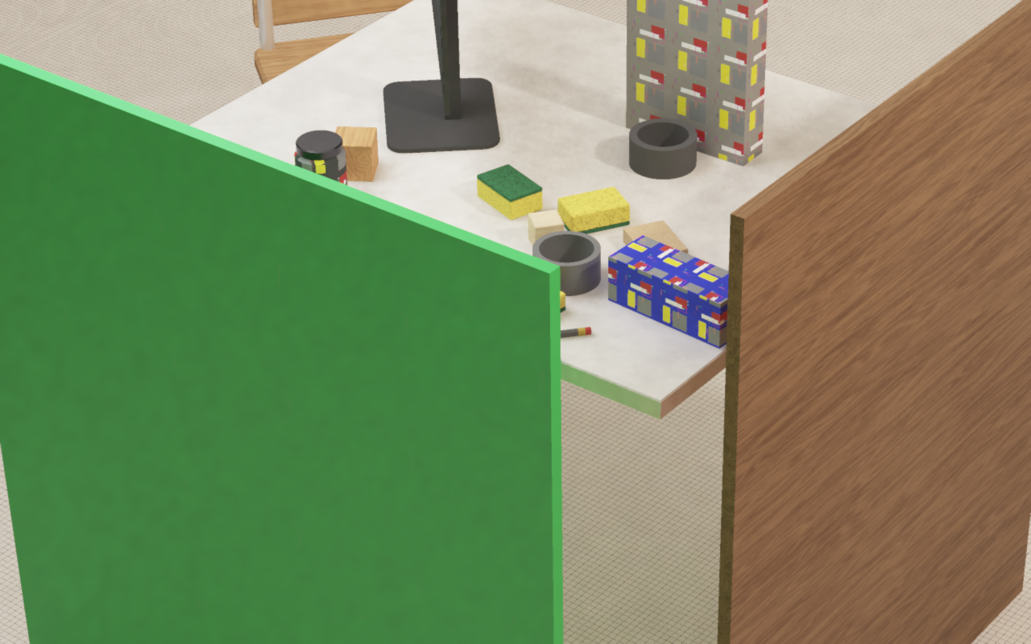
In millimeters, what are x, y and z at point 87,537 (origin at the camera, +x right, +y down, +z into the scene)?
(-631, 318, 3945)

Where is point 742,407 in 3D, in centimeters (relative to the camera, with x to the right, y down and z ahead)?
(28.3, 10.7, 333.7)

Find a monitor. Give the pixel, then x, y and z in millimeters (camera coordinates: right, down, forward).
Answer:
(423, 101), at (-142, -340, 4109)

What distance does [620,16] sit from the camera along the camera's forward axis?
6185 mm

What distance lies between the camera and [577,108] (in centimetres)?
410.2

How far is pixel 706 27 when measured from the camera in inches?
152.07

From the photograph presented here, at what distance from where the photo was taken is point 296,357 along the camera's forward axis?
135.71 inches

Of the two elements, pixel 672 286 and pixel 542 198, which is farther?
pixel 542 198

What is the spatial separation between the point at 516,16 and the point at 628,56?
17.47 inches

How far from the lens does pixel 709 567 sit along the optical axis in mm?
4429

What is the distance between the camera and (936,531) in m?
3.98

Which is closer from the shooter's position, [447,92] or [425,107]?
[447,92]

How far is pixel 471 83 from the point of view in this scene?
13.637 ft

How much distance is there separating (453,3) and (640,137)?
1.114 feet

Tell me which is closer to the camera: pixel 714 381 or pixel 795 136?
pixel 795 136

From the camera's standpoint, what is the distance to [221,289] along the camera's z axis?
3.48 m

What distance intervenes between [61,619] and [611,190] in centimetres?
108.7

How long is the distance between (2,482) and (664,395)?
1653mm
